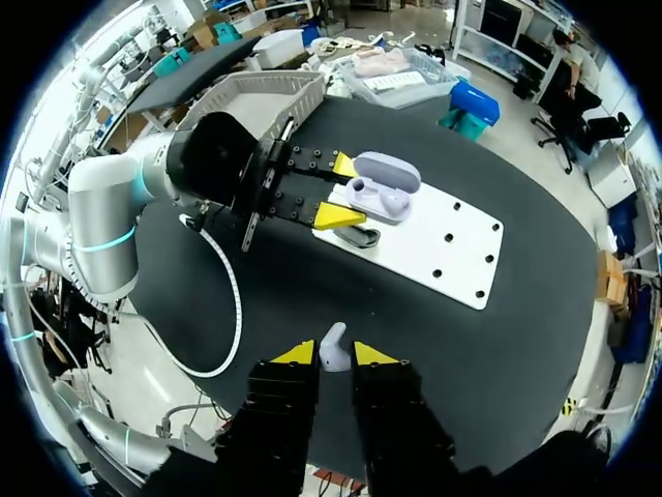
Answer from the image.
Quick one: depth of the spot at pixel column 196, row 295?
351 mm

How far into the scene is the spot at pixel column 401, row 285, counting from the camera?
309 mm

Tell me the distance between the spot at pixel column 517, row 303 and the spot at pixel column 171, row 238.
705 mm

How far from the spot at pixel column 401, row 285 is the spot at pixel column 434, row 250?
74 mm

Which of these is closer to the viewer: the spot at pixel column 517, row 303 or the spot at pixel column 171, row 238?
the spot at pixel column 517, row 303

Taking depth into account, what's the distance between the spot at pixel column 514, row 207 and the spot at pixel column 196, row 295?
636 mm

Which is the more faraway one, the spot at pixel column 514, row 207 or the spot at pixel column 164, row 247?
the spot at pixel column 164, row 247

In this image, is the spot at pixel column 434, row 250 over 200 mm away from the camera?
yes

